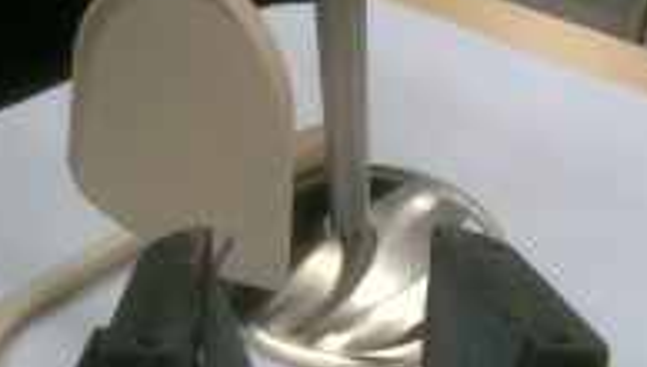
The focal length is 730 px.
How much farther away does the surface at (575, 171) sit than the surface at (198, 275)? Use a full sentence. The surface at (575, 171) is more remote from the camera than the surface at (198, 275) by 31.6 centimetres.
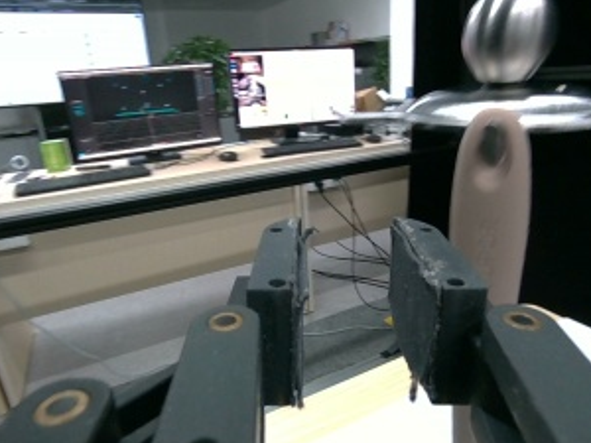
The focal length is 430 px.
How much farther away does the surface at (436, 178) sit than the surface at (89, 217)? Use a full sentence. The surface at (436, 178) is more remote from the camera than the surface at (89, 217) by 54.2 centimetres.
